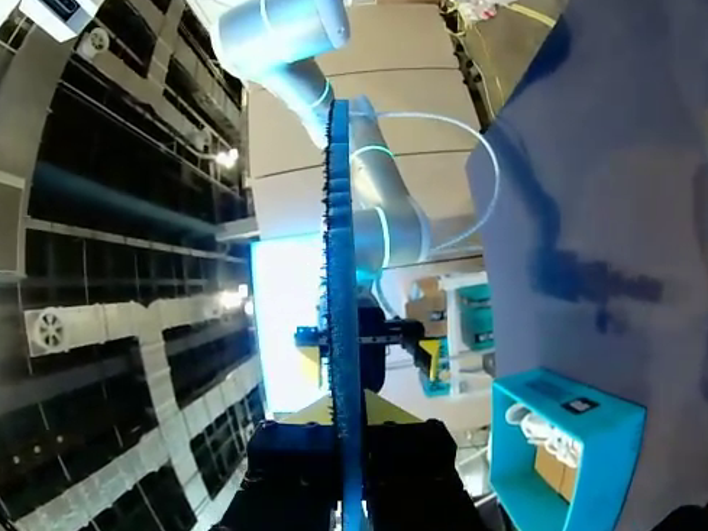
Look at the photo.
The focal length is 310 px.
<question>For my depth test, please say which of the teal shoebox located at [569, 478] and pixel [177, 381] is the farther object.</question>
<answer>Pixel [177, 381] is deeper.</answer>
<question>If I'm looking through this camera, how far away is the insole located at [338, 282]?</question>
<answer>Maybe 0.08 m.</answer>
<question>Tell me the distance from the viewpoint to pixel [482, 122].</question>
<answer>Depth: 2.13 m.</answer>
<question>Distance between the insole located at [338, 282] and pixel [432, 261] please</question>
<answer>2.20 m or so.</answer>
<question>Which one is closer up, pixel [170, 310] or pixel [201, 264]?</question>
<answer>Pixel [170, 310] sits closer.</answer>
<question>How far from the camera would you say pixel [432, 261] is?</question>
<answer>Pixel [432, 261] sits about 2.21 m away.</answer>
